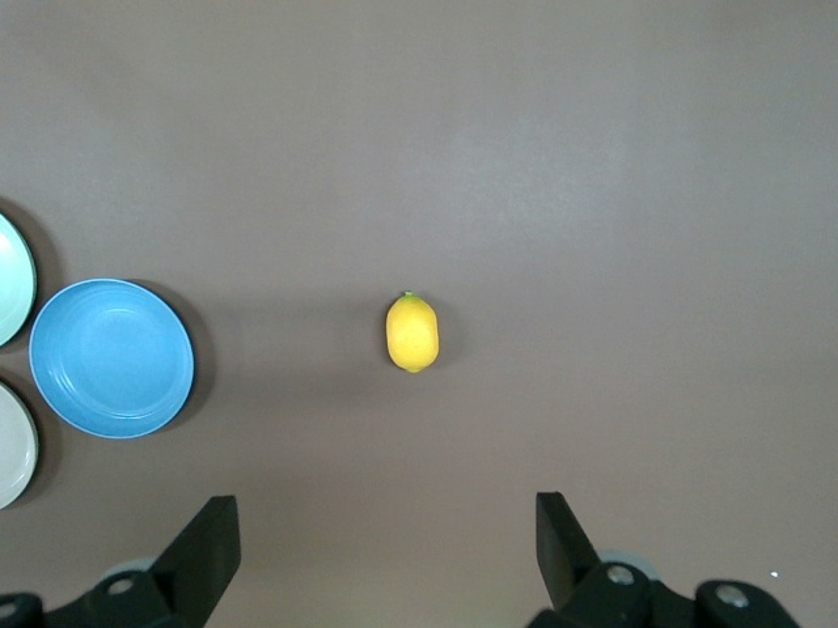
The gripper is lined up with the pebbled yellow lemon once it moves 0.3cm right and 1.0cm up.
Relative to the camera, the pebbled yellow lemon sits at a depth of 55.8cm.
